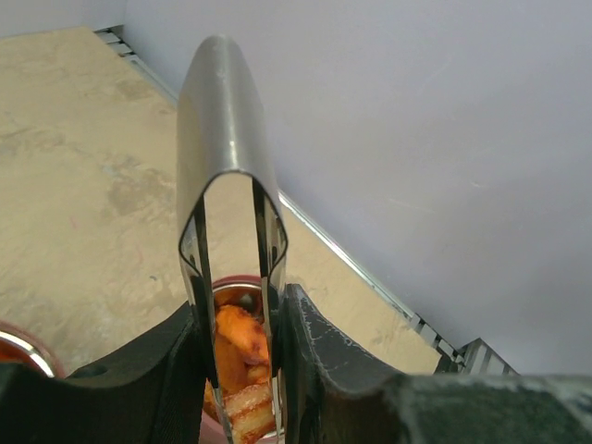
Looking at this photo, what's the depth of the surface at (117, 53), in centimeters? 61.7 cm.
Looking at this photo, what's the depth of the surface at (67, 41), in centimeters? 56.1 cm.
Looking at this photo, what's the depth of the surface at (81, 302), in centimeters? 36.3 cm.
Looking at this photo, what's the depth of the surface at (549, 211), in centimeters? 44.0 cm.
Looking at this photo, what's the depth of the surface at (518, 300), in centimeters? 50.6 cm.
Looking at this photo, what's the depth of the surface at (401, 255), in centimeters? 56.6 cm.
